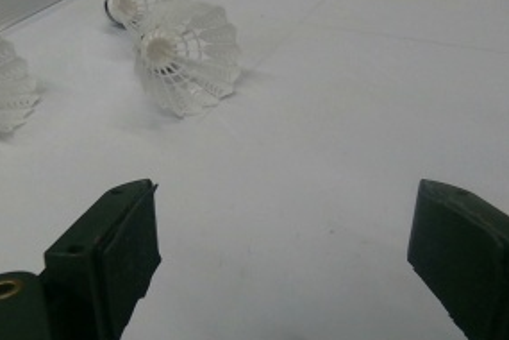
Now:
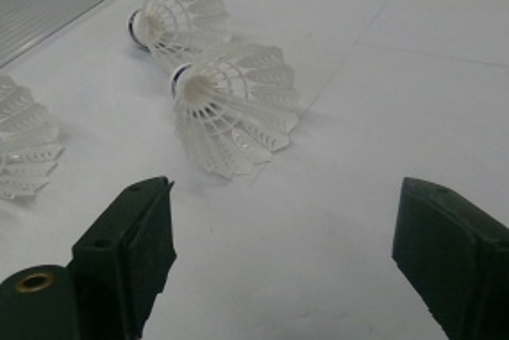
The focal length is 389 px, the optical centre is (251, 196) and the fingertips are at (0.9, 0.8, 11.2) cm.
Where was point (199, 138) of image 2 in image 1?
[158, 85]
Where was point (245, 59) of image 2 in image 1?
[197, 20]
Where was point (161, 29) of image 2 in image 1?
[133, 9]
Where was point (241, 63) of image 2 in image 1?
[194, 24]
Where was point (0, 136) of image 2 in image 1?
out of view
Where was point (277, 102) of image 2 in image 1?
[224, 58]
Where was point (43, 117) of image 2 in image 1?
[24, 70]
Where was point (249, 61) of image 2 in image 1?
[200, 22]
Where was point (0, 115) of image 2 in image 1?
out of view
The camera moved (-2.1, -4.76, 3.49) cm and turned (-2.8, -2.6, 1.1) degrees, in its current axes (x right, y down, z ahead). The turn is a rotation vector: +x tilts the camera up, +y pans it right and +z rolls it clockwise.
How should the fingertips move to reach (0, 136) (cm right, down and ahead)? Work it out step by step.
Same point in image 1: out of view, so can't triangulate
Estimated depth ≈ 22.1 cm
Right of the camera = (x − centre x) × depth ÷ focal length = (0 − 251) × 22.1 ÷ 389 = -14.3 cm
Down from the camera = (y − centre y) × depth ÷ focal length = (136 − 196) × 22.1 ÷ 389 = -3.4 cm
Offset = (right, down, depth) − fingertips = (-14.3, -3.4, 22.1) − (0.9, 0.8, 11.2) = (-15.2, -4.2, 10.9) cm
If I closed now, would that point be between the fingertips? no
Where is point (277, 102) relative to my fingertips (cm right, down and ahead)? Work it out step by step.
Same point in image 1: (224, 58)
Lens distortion: small
Without the rotation = (224, 58) rotated by (2.8, 2.6, -1.1) degrees = (238, 37)
Shift in y = 37 − 102 = -65 px
Pixels from centre = 37 − 196 = -159 px
Depth = (focal length × move down − pixels from centre × move ahead) ÷ shift = (389 × (-4.76) − (-159) × 3.49) ÷ (-65) = (-1851.64 − (-554.91)) ÷ (-65) = -1296.73 ÷ (-65) = 19.9 cm
Right of the camera = (x − centre x) × depth ÷ focal length = (277 − 251) × 19.9 ÷ 389 = 1.3 cm
Down from the camera = (y − centre y) × depth ÷ focal length = (102 − 196) × 19.9 ÷ 389 = -4.8 cm
Offset = (right, down, depth) − fingertips = (1.3, -4.8, 19.9) − (0.9, 0.8, 11.2) = (0.4, -5.6, 8.7) cm
If I closed now, would that point be between the fingertips? no
